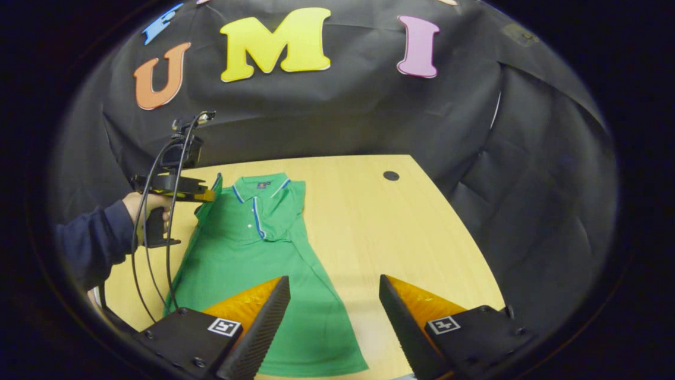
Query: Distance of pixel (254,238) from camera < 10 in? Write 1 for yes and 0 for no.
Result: 0
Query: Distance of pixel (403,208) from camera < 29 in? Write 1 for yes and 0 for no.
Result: 1
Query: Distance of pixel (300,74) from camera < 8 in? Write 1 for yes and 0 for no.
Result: 0
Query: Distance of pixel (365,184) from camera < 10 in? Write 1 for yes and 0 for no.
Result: 0
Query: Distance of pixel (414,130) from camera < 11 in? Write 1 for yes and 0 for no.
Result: 0
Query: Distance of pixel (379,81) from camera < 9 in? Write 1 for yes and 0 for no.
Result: 0
